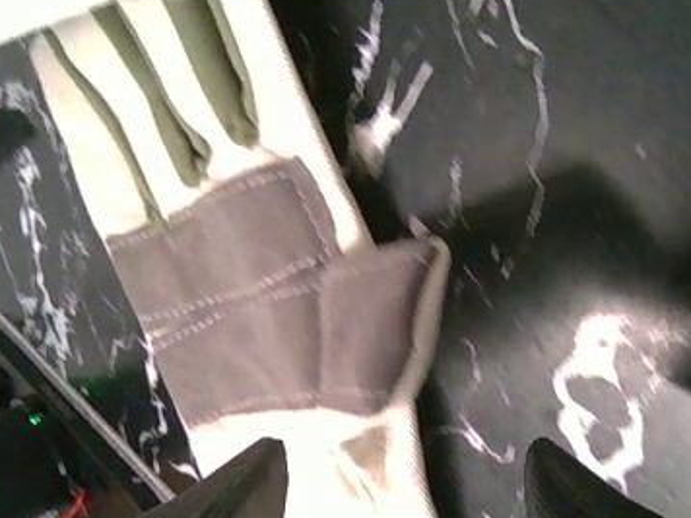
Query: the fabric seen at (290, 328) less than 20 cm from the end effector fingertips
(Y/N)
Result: Y.
